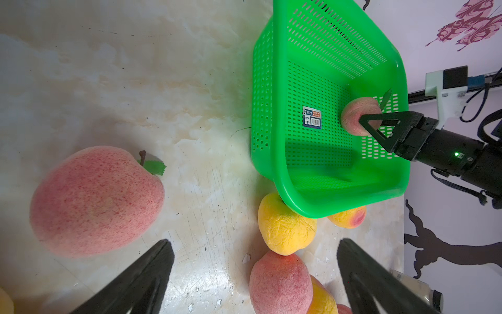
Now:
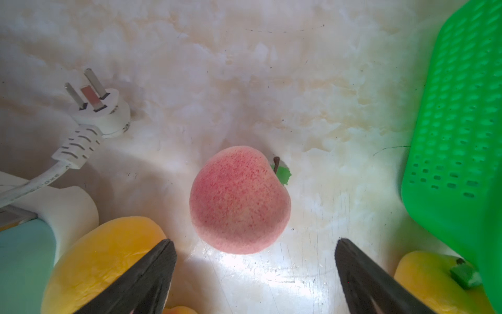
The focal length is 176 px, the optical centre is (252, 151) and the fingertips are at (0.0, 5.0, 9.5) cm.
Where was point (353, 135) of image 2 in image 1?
[213, 124]
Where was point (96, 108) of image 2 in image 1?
out of view
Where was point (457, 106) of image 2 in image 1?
[267, 97]
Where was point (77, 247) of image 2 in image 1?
out of view
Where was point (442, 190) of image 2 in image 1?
[264, 149]
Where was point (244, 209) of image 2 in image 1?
[106, 200]
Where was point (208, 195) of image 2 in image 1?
[57, 200]
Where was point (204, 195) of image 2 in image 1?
[50, 202]
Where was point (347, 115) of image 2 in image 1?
[205, 109]
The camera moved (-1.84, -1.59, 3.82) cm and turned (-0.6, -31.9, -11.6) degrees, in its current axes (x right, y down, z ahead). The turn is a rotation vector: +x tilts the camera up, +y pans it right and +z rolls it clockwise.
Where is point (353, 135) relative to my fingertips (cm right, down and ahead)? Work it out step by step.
Same point in image 1: (213, 124)
Lens distortion: small
Without the rotation = (213, 124) rotated by (0.6, 31.9, 11.6) degrees = (320, 124)
Parallax in x = 320 - 353 = -33 px
Pixels from centre = 320 - 252 = 68 px
Depth = (focal length * move right - pixels from centre * move ahead) / parallax = (176 * (-1.84) - 68 * 3.82) / (-33) = (-323.84 - 259.76) / (-33) = -583.6 / (-33) = 17.7 cm
Right of the camera = (x - centre x) * depth / focal length = (353 - 252) * 17.7 / 176 = 10.2 cm
Down from the camera = (y - centre y) * depth / focal length = (135 - 151) * 17.7 / 176 = -1.6 cm
From the fingertips = (right, down, depth) - fingertips = (10.2, -1.6, 17.7) - (0.0, 5.0, 9.5) = (10.2, -6.6, 8.2) cm
Would closing now pinch that exact spot? no
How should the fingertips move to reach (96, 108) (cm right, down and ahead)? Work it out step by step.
Same point in image 1: out of view, so can't triangulate
Estimated depth ≈ 13.0 cm
Right of the camera ≈ -11.6 cm
Down from the camera ≈ -3.0 cm
From the fingertips = (right, down, depth) - fingertips = (-11.6, -3.0, 13.0) - (0.0, 5.0, 9.5) = (-11.6, -8.0, 3.5) cm
Would closing now pinch that exact spot? no
